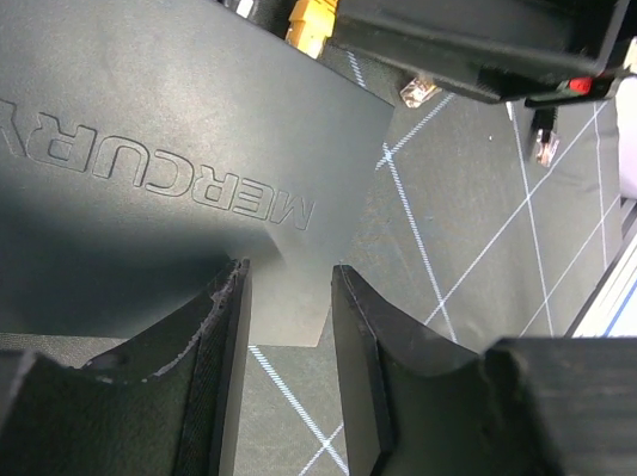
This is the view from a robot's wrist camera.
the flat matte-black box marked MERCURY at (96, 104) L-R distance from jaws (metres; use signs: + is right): -0.047
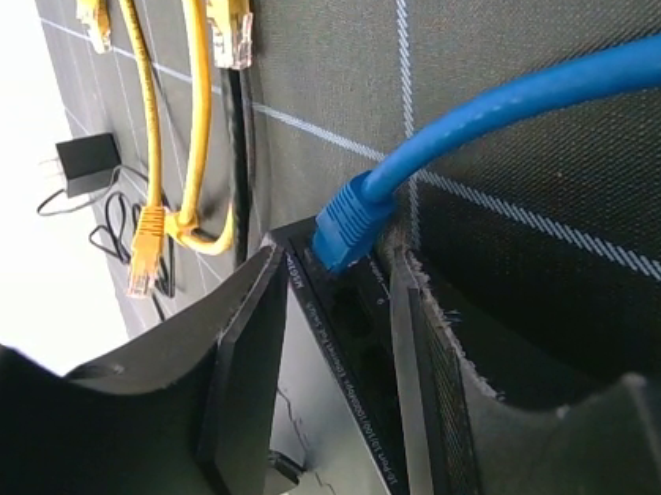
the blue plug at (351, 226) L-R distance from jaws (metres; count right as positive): +0.003
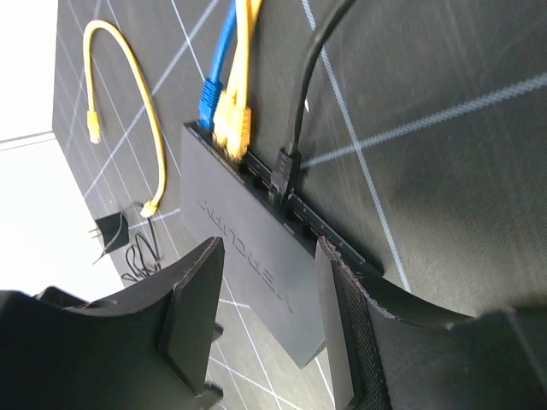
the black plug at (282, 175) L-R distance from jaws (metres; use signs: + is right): +0.007
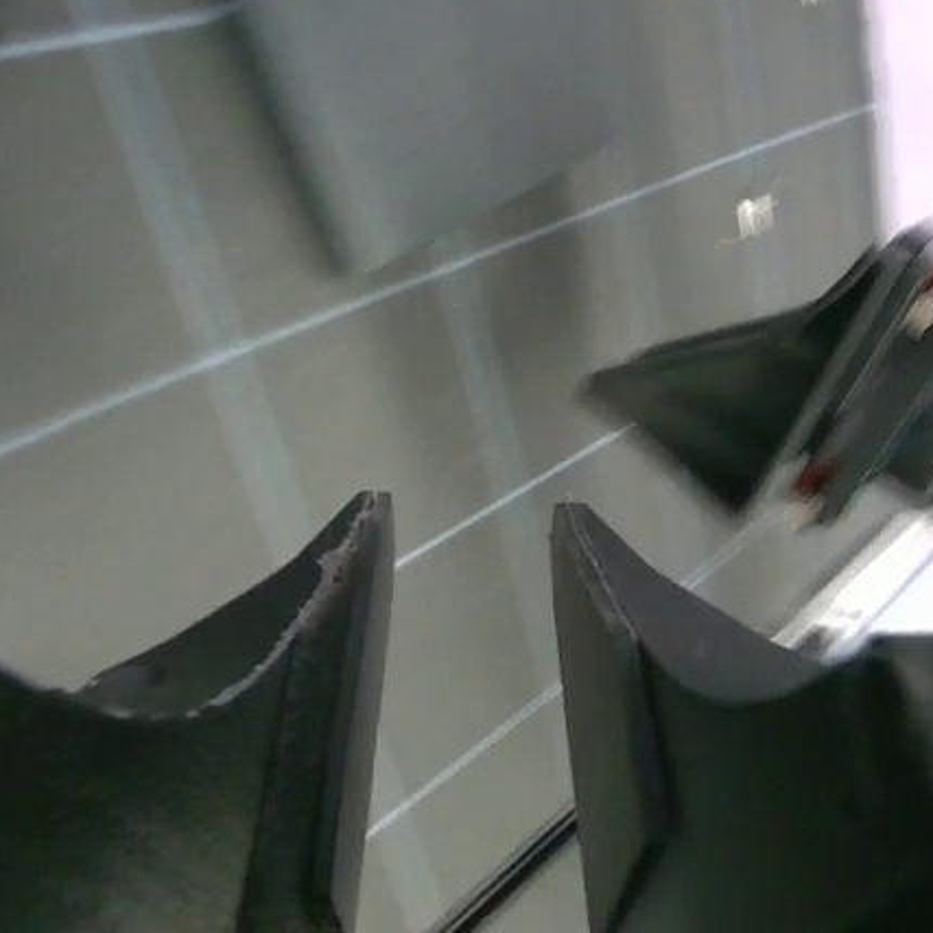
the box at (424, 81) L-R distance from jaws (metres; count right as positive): -0.018
